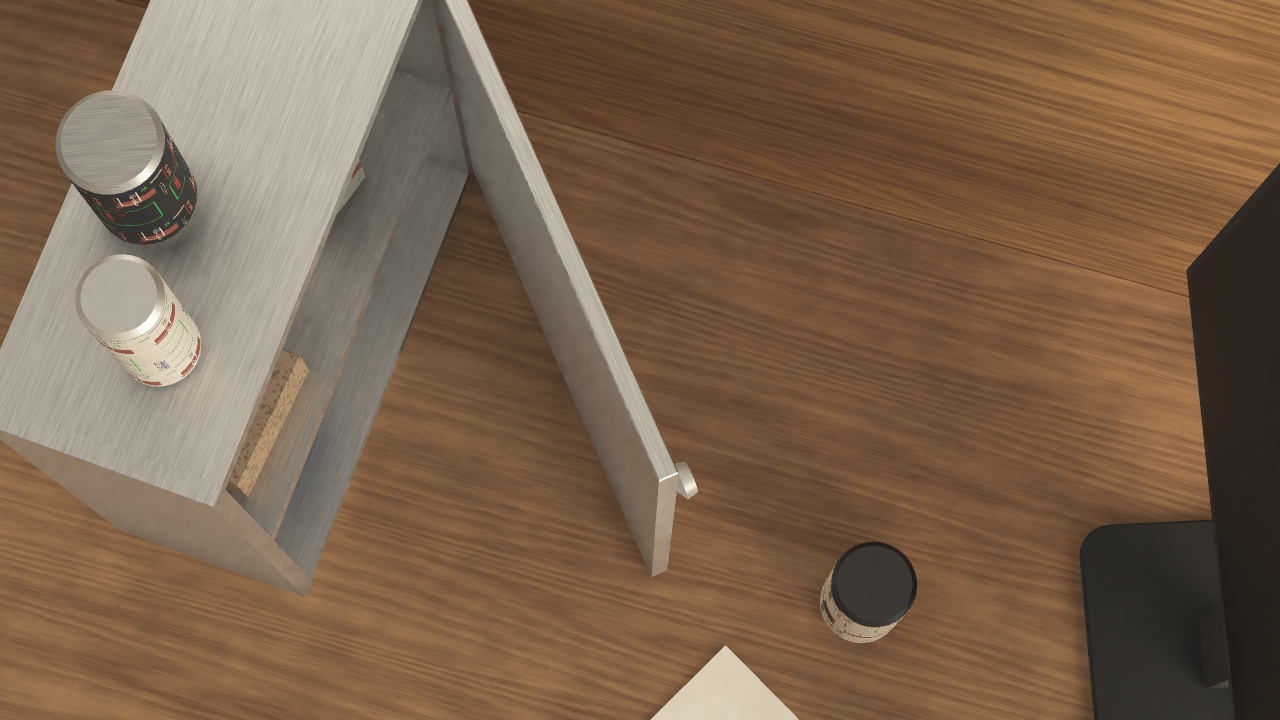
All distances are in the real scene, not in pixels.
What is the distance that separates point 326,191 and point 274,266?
0.197 ft

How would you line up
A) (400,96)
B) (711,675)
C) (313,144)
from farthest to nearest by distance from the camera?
(711,675)
(400,96)
(313,144)

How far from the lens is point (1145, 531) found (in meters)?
1.981

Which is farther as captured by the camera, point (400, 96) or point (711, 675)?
point (711, 675)

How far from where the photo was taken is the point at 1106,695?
1.951 metres

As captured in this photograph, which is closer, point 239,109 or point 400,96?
point 239,109

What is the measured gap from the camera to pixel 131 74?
1597mm

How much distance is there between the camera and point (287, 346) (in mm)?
1782

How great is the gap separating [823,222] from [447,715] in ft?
1.700

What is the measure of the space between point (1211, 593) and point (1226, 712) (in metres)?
0.096

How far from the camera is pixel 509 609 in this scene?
1.974m

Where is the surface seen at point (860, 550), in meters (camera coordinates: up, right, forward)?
(-0.147, 0.170, 1.863)

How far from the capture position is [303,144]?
1587 mm

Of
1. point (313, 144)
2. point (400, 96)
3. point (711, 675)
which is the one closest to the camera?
point (313, 144)

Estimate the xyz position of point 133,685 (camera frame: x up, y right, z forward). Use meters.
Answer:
(-0.263, -0.410, 1.958)

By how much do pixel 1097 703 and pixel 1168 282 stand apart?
623mm

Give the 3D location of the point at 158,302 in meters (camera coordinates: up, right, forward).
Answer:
(0.034, -0.284, 1.426)

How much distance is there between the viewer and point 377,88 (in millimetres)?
1596

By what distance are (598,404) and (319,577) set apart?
347mm

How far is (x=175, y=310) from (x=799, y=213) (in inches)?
28.56

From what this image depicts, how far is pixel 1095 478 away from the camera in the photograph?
2.000 metres

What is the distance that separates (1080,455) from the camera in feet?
6.577
